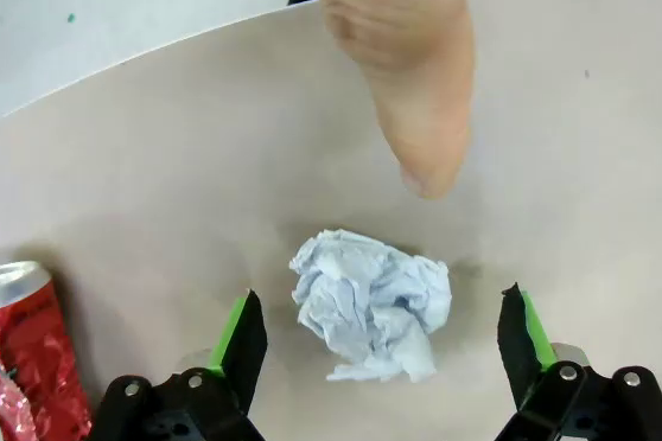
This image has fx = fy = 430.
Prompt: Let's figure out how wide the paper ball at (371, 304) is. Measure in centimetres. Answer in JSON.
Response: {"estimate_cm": 5.3}

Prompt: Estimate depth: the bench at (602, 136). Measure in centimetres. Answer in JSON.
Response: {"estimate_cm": 15.7}

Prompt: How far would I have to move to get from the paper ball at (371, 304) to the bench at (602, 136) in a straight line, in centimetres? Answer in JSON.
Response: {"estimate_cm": 11.5}

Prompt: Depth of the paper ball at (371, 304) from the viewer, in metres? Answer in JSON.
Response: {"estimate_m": 0.137}

